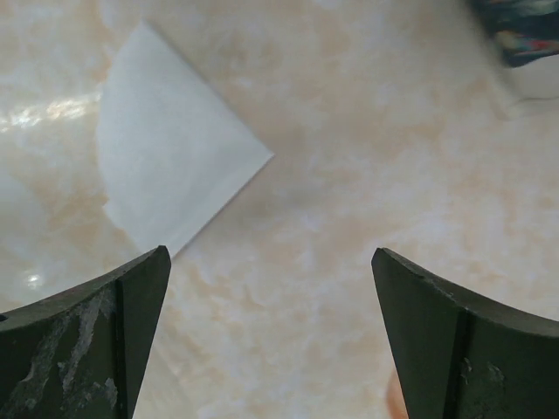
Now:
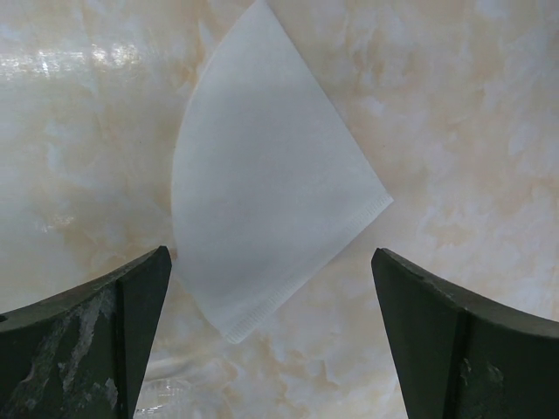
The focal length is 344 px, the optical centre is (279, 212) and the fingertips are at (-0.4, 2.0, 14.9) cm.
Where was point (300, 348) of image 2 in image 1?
[224, 275]
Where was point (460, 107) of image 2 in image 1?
[320, 77]
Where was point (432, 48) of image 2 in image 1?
[284, 36]
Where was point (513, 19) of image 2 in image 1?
[344, 10]
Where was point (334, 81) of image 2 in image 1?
[209, 69]
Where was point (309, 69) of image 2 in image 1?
[188, 64]
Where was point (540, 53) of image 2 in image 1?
[381, 28]
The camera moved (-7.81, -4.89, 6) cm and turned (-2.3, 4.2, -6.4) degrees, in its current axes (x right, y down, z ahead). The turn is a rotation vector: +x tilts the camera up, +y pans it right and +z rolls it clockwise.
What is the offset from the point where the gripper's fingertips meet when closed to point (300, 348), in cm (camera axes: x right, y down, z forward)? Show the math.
Same point in image 1: (224, 275)
Lens distortion: small
With the camera's turn undone = (224, 275) rotated by (2.3, -4.2, 6.4) degrees = (192, 254)
Disparity in x = 192 − 300 = -108 px
Pixels from centre = 192 − 279 = -87 px
Depth = (focal length × move right − pixels from centre × move ahead) ÷ disparity = (344 × (-7.81) − (-87) × 6) ÷ (-108) = (-2686.64 − (-522)) ÷ (-108) = -2164.64 ÷ (-108) = 20.0 cm
Right of the camera = (x − centre x) × depth ÷ focal length = (300 − 279) × 20.0 ÷ 344 = 1.2 cm
Down from the camera = (y − centre y) × depth ÷ focal length = (348 − 212) × 20.0 ÷ 344 = 7.9 cm
Offset = (right, down, depth) − fingertips = (1.2, 7.9, 20.0) − (-0.4, 2.0, 14.9) = (1.6, 5.9, 5.1) cm
If I closed now, would that point be between the fingertips? no
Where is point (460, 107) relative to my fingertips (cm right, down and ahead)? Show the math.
Same point in image 1: (320, 77)
Lens distortion: small
With the camera's turn undone = (320, 77) rotated by (2.3, -4.2, 6.4) degrees = (311, 66)
Disparity in x = 311 − 460 = -149 px
Pixels from centre = 311 − 279 = 32 px
Depth = (focal length × move right − pixels from centre × move ahead) ÷ disparity = (344 × (-7.81) − 32 × 6) ÷ (-149) = (-2686.64 − 192) ÷ (-149) = -2878.64 ÷ (-149) = 19.3 cm
Right of the camera ≈ 10.3 cm
Down from the camera ≈ -6.0 cm
Offset = (right, down, depth) − fingertips = (10.3, -6.0, 19.3) − (-0.4, 2.0, 14.9) = (10.7, -8.0, 4.4) cm
If I closed now, would that point be between the fingertips? no
